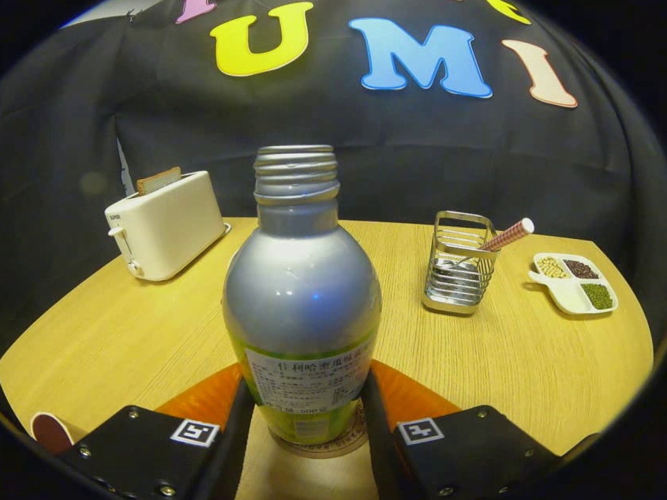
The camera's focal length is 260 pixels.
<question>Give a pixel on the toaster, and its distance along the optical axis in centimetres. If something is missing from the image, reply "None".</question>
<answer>(167,223), 36.0 cm</answer>
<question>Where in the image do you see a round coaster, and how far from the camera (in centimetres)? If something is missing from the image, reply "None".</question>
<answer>(326,450), 12.6 cm</answer>
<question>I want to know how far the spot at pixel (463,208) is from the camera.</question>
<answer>about 52.8 cm</answer>
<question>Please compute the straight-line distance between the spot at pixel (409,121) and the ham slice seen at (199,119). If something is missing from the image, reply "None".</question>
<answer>None</answer>
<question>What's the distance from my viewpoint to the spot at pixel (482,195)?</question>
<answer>about 49.6 cm</answer>
